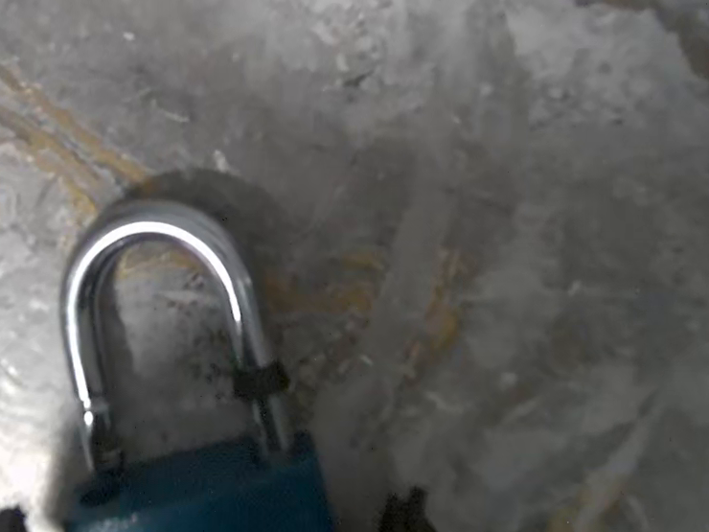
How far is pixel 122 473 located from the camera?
9.7 centimetres

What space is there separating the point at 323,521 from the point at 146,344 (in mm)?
34

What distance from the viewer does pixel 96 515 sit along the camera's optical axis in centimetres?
9.0

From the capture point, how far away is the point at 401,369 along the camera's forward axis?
0.102 meters

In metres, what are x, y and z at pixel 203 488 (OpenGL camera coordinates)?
(-0.022, -0.029, -0.091)

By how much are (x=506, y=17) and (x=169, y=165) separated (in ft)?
0.170

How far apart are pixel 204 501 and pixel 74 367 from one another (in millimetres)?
27

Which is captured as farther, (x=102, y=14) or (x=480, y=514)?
(x=480, y=514)

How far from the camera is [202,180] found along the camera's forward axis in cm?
9.3

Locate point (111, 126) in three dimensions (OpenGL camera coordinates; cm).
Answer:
(-3.7, 2.0, -9.0)

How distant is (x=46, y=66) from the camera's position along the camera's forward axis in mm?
87

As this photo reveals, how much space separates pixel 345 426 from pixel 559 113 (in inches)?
2.06

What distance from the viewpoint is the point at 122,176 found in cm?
9.2

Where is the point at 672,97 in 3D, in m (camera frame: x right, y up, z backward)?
(0.041, 0.022, -0.098)

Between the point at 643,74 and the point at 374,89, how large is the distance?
36 millimetres

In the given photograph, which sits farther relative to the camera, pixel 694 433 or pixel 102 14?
pixel 694 433

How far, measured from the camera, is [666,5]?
9.6cm

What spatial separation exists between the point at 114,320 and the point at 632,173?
7.7cm

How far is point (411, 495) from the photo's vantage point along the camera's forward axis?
10.5 centimetres

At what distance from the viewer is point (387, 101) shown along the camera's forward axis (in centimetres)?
9.4
